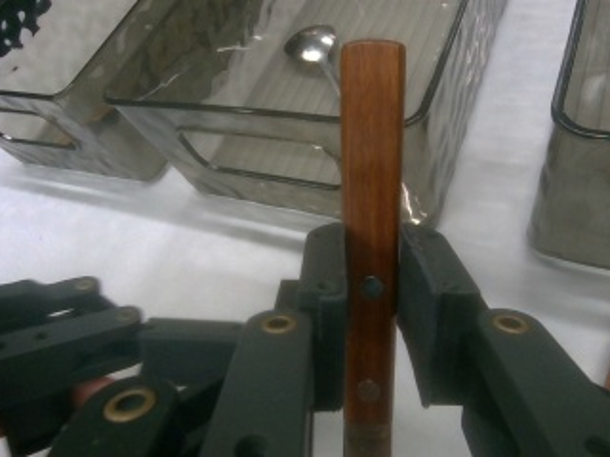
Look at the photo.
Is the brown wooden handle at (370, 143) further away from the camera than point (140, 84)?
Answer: No.
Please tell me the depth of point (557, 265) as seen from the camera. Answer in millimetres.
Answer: About 165 mm.
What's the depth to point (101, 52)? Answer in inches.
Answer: About 8.9 in.
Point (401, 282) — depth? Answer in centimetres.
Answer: About 8.8 cm.
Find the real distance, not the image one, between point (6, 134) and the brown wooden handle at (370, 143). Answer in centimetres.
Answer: About 30.7 cm.
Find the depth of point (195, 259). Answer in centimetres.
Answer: About 23.3 cm.
